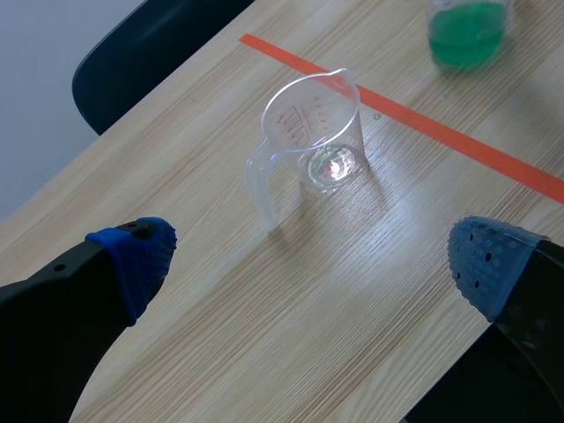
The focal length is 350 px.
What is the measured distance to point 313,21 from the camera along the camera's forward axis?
0.519m

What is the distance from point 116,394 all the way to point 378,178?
0.340 m

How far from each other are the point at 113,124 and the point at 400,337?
1.834ft

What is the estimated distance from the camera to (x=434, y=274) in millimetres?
288

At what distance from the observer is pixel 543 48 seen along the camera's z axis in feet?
1.157

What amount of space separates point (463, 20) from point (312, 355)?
346 millimetres

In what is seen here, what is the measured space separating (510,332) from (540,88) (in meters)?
0.349

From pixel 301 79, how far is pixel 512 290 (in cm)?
29.4

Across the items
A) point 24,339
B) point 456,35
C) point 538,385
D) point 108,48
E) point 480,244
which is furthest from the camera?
point 108,48

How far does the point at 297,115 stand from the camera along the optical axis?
14.10 inches

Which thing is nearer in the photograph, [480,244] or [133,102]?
[480,244]

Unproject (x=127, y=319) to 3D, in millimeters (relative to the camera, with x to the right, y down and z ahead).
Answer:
(-43, 28, 95)

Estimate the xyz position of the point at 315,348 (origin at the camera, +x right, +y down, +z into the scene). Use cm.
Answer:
(2.6, 11.1, 29.5)

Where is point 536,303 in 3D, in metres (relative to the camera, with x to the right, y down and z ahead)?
(0.057, 0.019, 0.077)

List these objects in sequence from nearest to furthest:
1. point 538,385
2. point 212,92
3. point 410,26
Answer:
point 538,385 → point 410,26 → point 212,92

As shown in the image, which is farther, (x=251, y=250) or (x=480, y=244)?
(x=251, y=250)

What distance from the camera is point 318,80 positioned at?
32.9cm

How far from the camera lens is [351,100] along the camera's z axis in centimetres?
31.7

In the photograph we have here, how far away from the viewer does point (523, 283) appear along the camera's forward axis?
80 millimetres

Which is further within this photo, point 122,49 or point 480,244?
point 122,49

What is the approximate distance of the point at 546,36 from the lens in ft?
1.174

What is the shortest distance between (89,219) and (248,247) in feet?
0.879

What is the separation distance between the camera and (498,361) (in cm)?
24.6
